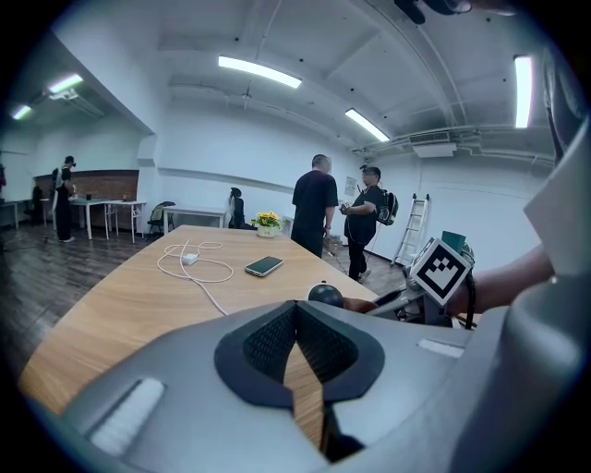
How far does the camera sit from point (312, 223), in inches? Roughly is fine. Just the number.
53
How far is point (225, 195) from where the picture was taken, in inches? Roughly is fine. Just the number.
111
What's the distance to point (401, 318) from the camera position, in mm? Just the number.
155
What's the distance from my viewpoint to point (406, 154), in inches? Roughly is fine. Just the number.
116
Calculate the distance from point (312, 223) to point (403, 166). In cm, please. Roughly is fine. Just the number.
375
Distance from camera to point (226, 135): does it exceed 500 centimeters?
No.
